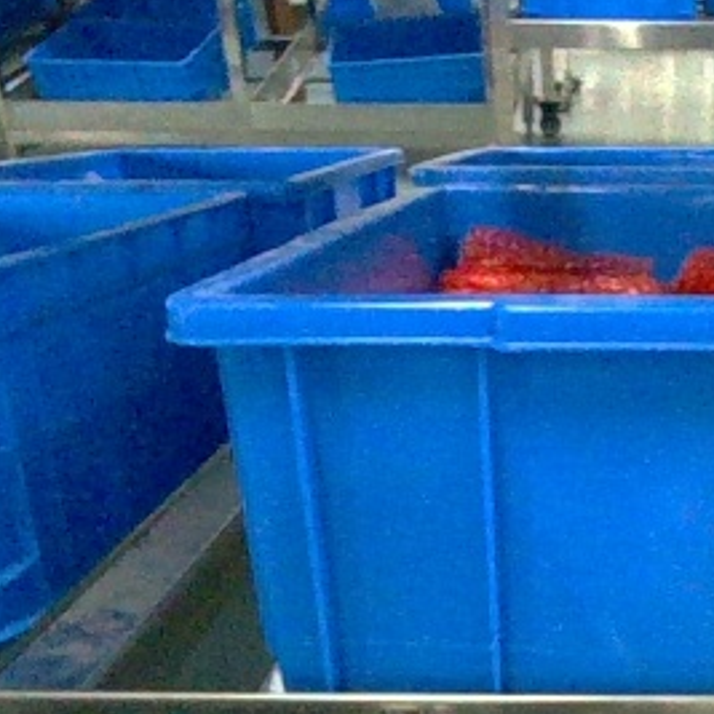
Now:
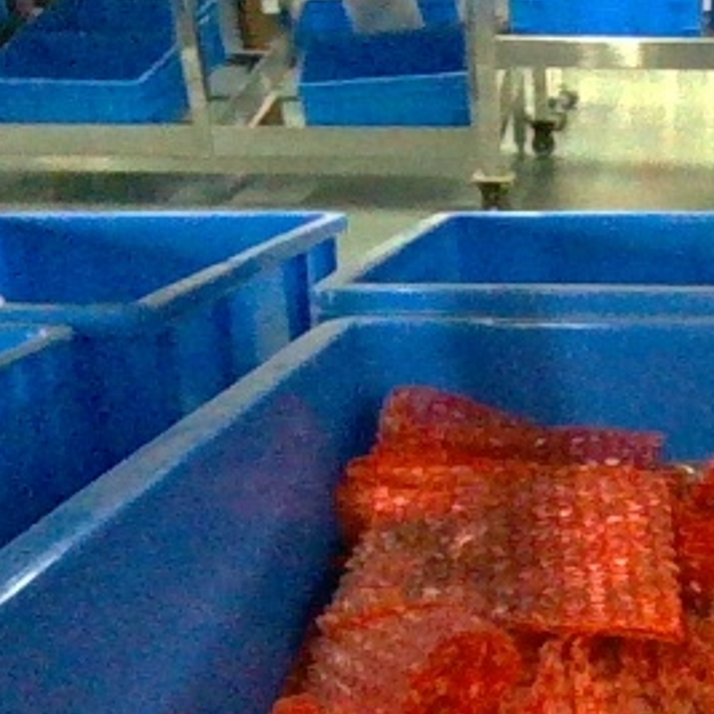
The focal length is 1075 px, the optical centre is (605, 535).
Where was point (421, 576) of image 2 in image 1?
hidden
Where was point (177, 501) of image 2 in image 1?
[369, 243]
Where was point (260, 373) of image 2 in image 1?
[393, 200]
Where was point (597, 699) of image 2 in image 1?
hidden
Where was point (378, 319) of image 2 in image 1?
[456, 186]
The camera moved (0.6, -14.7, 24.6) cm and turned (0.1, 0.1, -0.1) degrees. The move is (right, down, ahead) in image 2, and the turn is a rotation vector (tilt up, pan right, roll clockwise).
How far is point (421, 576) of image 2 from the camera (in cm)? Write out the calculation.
Same point in image 1: hidden, so can't triangulate
Estimated depth ≈ 42.6 cm
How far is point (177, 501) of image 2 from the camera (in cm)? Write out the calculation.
Same point in image 1: (369, 243)
Lens distortion: small
Corrected for the turn = (369, 243) rotated by (-0.1, -0.1, 0.1) degrees = (368, 244)
Parallax in y = 244 − 501 = -257 px
Pixels from centre = 244 − 535 = -291 px
Depth = (focal length × move down − pixels from centre × move ahead) / parallax = (1075 × (-14.7) − (-291) × 24.6) / (-257) = (-15802.5 − (-7158.6)) / (-257) = -8643.9 / (-257) = 33.6 cm
